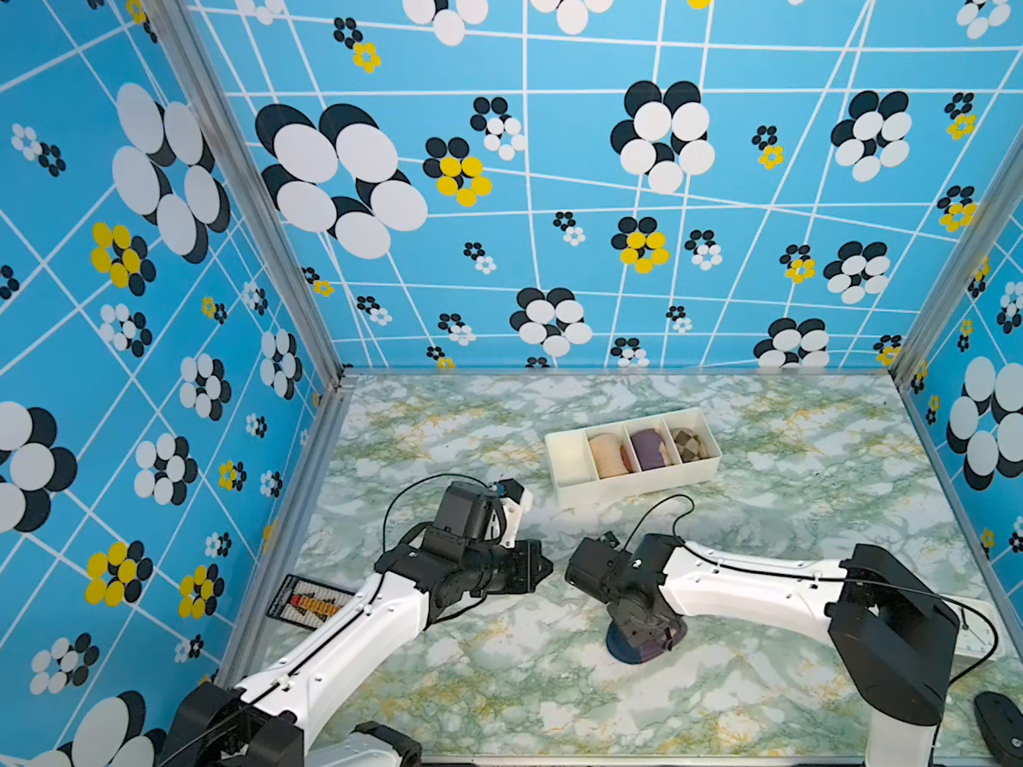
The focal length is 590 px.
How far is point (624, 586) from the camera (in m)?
0.64
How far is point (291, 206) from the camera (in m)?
0.98
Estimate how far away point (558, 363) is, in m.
1.26
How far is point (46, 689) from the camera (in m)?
0.62
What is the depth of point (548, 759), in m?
0.79
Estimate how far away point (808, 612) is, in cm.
50.0
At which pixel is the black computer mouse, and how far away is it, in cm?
(1006, 733), 77.6 cm
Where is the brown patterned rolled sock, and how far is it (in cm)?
(687, 442), 104.9 cm
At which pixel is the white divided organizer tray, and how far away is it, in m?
(603, 454), 1.022 m
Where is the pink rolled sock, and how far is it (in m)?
(610, 460), 1.017 m
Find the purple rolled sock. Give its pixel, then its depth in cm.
(647, 442), 104.8 cm
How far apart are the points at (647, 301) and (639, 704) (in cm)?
70.1
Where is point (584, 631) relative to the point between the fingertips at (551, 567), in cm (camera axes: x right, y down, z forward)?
4.7, 10.9, 5.0
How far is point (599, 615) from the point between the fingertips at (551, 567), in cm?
12.9
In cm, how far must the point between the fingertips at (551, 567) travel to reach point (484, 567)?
15.4
